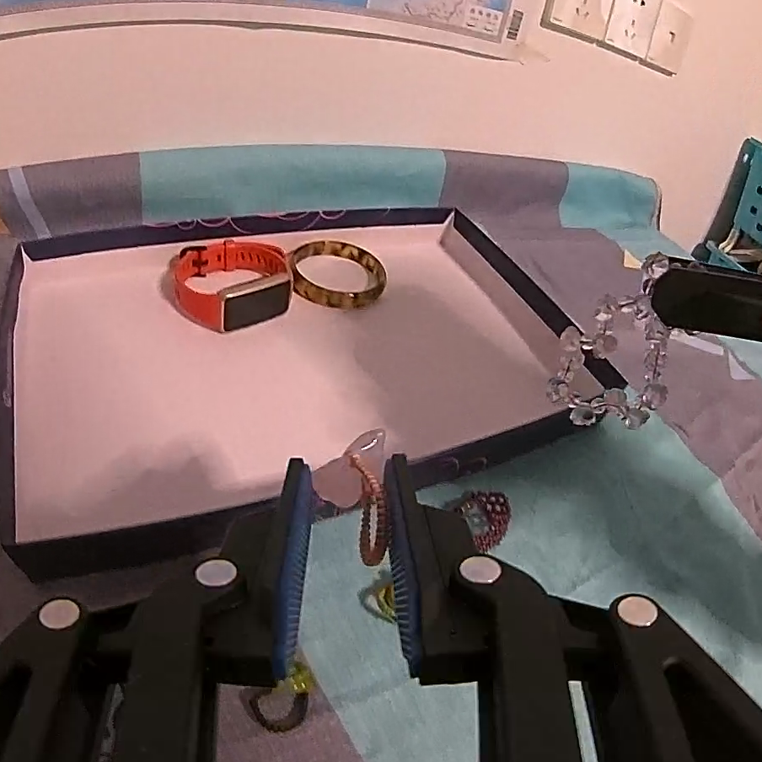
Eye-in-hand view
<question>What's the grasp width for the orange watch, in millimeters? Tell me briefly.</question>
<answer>roughly 63 mm</answer>
